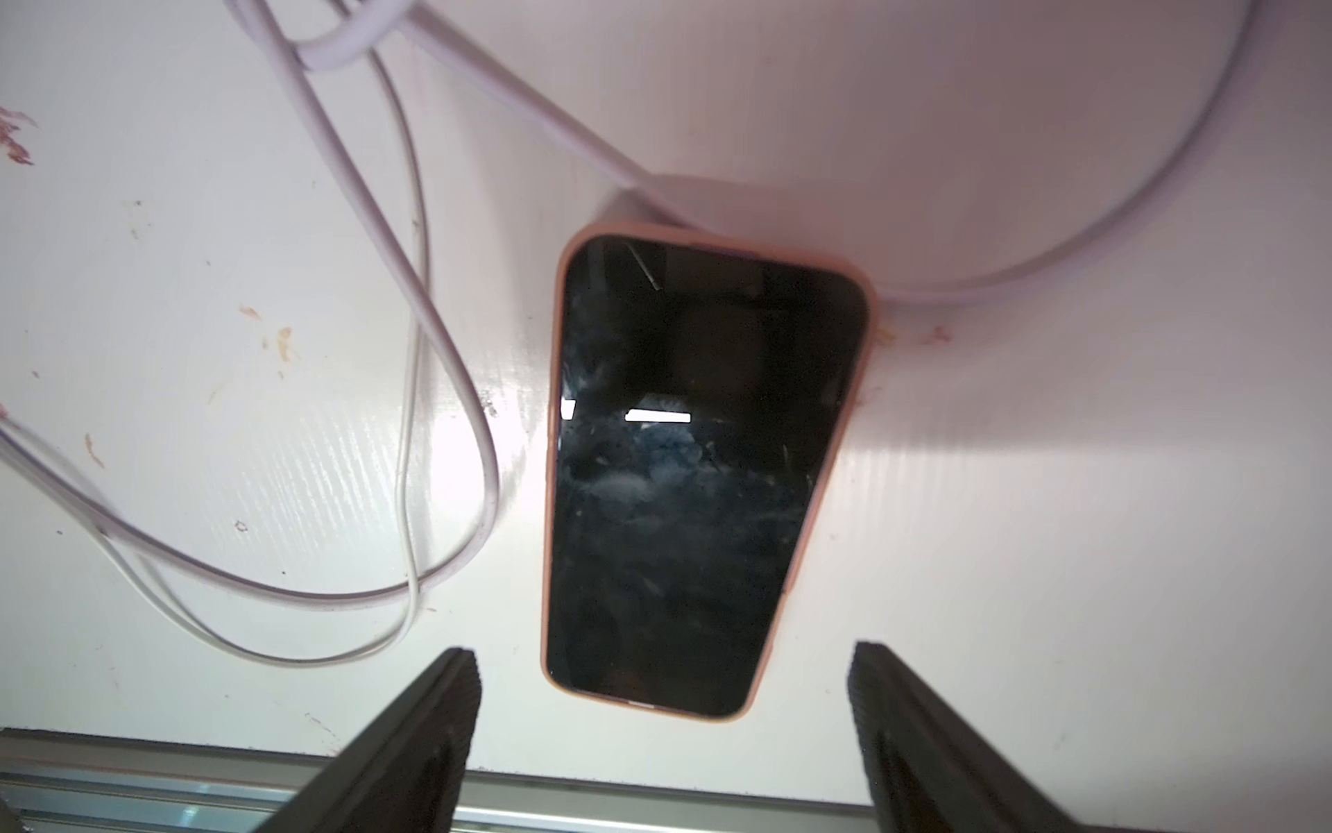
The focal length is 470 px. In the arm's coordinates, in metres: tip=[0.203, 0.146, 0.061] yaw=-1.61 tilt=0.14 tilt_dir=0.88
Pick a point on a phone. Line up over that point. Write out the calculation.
Phone: pixel (710, 334)
Where the gripper would land: (678, 535)
Gap right in the picture ≈ 0.007 m
Gap up in the picture ≈ 0.056 m
Picture right, in the arm's axes = (cos(yaw), sin(yaw)) = (cos(-1.61), sin(-1.61)) = (-0.039, -0.999)
Picture up, in the arm's axes = (-sin(yaw), cos(yaw)) = (0.999, -0.039)
Move = gap right × picture right + gap up × picture up = 0.007 × (-0.039, -0.999) + 0.056 × (0.999, -0.039) = (0.056, -0.009) m
Goal = tip + move = (0.203, 0.146) + (0.056, -0.009) = (0.259, 0.137) m
Length of the move = √(0.056² + (-0.009)²) = 0.057 m
Lined up before the move (within 0.02 m)? 0.057 ≥ 0.02, so no
